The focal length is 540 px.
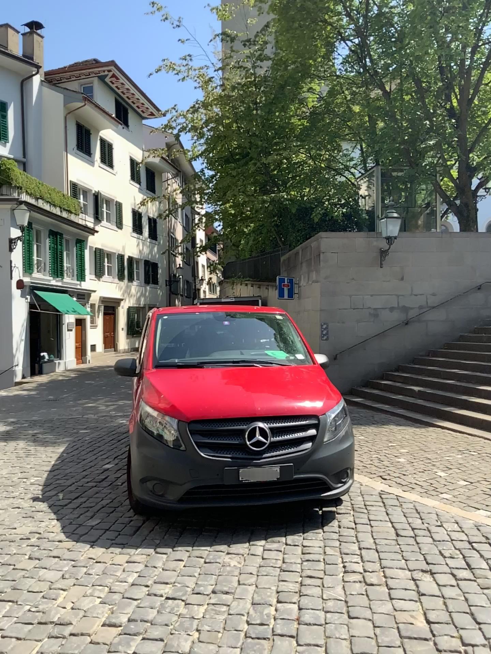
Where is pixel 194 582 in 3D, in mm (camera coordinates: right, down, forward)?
(-314, 1553, 3281)

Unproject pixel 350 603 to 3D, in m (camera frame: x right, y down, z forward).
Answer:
(0.57, 1.54, 3.01)

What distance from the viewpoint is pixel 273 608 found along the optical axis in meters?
2.97

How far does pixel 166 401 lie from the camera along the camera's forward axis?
167 inches

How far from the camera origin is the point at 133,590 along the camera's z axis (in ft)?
10.4

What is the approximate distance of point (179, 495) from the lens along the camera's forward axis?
4.31 m

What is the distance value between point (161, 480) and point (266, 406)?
1.05m

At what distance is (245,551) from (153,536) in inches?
30.0

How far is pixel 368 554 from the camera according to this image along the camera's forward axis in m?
3.62

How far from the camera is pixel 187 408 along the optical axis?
13.5 feet

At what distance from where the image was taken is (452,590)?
3.17 meters

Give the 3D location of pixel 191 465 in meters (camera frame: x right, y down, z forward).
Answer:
(-0.41, 1.05, 4.08)

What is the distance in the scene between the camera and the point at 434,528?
4.07 m

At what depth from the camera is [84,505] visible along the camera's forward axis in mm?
4617
